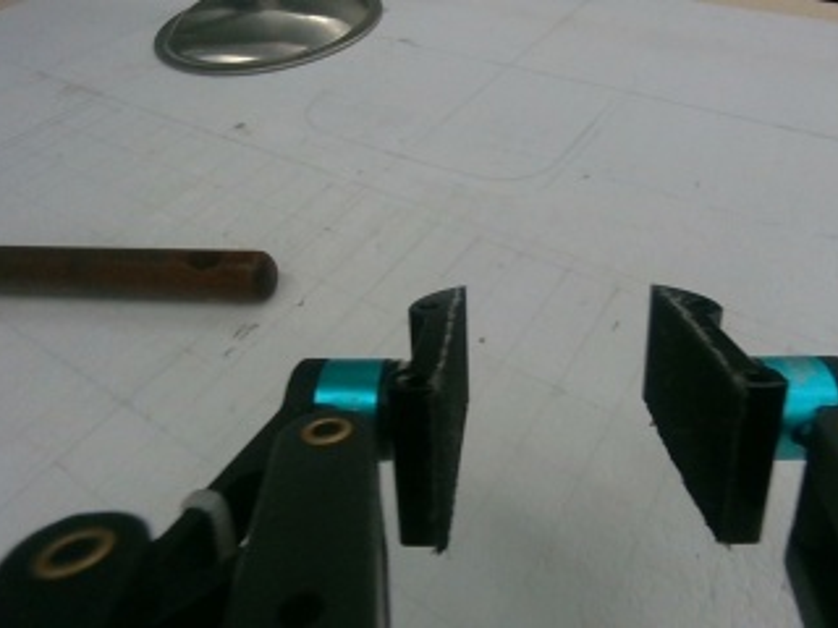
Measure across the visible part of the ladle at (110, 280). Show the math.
Physical size ≈ 1.7 cm
Edges: (110, 297), (111, 250)
Size in pixels = √((111 − 110)² + (297 − 250)²) = 47 px
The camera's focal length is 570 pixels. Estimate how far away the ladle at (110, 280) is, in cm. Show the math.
Depth = focal length × physical size ÷ size in pixels = 570 × 1.7 ÷ 47 = 20.6 cm
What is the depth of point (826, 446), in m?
0.065
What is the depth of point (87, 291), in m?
0.207
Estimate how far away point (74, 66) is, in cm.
35.1
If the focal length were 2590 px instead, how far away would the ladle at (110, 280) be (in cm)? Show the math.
Depth = focal length × physical size ÷ size in pixels = 2590 × 1.7 ÷ 47 = 93.7 cm
